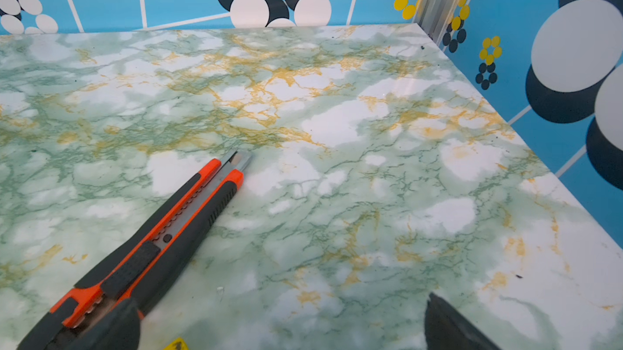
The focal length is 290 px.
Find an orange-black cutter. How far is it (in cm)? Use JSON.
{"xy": [139, 270], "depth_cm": 16.1}
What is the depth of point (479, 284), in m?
0.18
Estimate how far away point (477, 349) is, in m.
0.07
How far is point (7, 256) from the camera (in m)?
0.18
